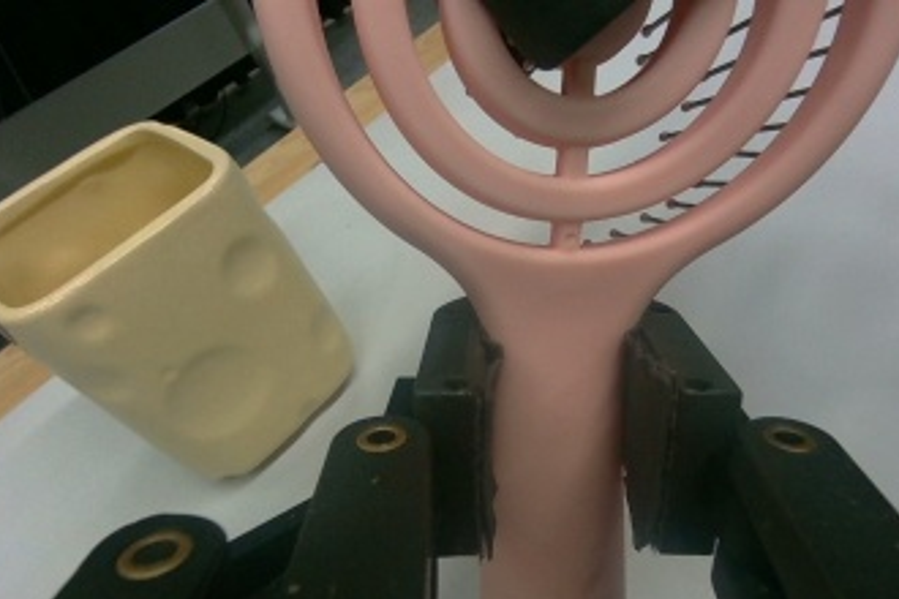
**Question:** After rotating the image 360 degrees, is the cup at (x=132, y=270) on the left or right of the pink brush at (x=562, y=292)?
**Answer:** left

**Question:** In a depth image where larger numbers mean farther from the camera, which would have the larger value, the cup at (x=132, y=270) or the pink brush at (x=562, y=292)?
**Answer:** the cup

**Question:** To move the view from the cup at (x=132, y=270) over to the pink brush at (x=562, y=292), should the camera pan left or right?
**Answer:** right

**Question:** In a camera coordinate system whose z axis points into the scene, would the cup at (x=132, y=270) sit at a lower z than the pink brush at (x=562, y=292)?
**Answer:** no

